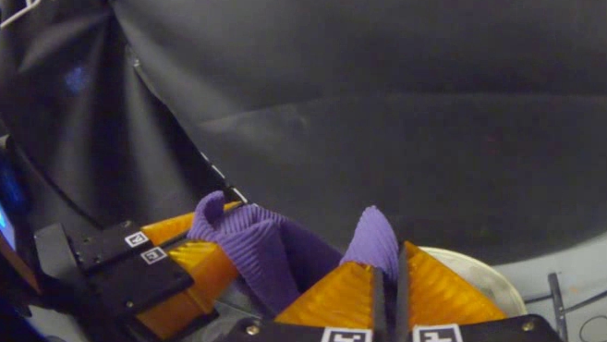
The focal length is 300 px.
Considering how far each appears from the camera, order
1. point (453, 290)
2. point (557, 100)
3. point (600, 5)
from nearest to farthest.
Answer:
point (453, 290)
point (600, 5)
point (557, 100)

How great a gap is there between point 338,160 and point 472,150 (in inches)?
9.71

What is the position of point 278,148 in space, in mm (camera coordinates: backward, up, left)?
(-597, 50, 51)

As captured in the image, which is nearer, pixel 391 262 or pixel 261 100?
pixel 391 262

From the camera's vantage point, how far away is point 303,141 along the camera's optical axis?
1.828 ft

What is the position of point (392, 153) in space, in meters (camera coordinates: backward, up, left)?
(-0.495, 0.032, -0.153)

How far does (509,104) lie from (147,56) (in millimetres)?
658

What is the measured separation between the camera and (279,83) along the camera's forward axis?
47.6cm

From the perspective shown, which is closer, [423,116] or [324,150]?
[423,116]

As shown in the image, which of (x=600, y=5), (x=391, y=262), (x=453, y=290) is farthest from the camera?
(x=600, y=5)

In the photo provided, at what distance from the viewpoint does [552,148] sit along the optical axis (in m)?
0.35

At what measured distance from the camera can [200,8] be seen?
414 mm

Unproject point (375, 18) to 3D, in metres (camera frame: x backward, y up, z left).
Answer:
(-0.322, 0.220, -0.083)

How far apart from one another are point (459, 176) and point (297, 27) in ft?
1.29

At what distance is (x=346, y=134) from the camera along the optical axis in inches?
19.75

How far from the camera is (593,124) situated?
0.917 feet

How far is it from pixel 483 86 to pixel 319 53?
0.24 metres

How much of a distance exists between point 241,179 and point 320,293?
67.2 centimetres

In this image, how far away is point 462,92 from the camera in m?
0.35

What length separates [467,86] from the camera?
1.114 feet

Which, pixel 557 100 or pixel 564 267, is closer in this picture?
pixel 557 100

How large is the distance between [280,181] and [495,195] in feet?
1.52

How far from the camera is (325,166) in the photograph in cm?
58.8
